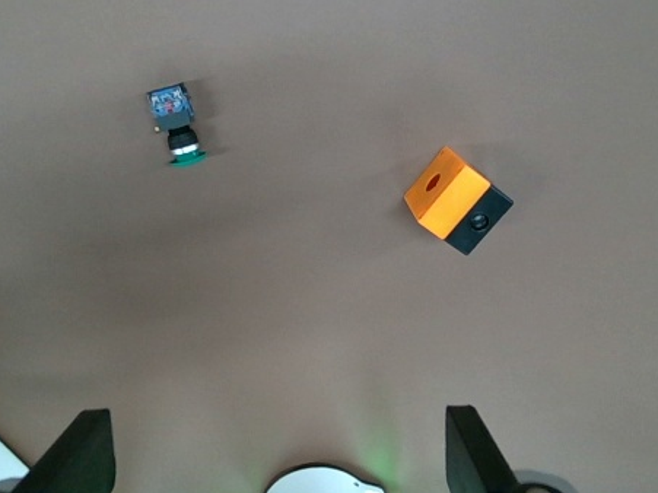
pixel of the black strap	No black strap in this image.
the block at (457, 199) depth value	21.3 inches.
